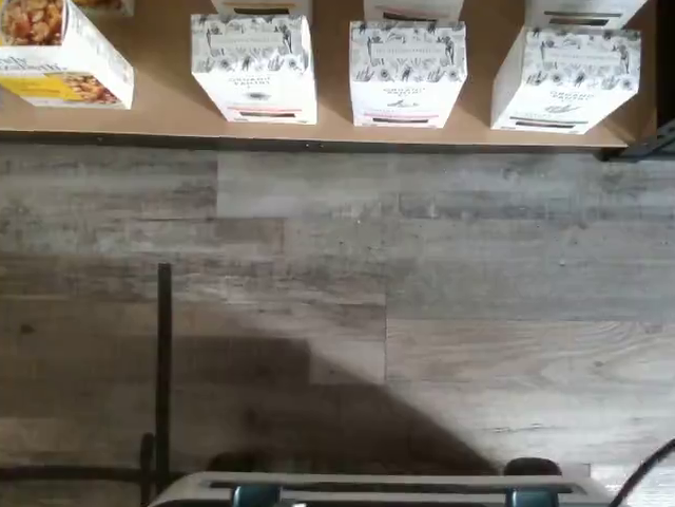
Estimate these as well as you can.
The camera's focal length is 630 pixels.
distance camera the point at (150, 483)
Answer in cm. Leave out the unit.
89.7

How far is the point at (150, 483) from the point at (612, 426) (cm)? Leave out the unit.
64.6

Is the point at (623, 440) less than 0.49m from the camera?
no

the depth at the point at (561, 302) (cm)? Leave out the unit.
89.3

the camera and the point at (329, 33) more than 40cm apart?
yes

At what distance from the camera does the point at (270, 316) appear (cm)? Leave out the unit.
90.5

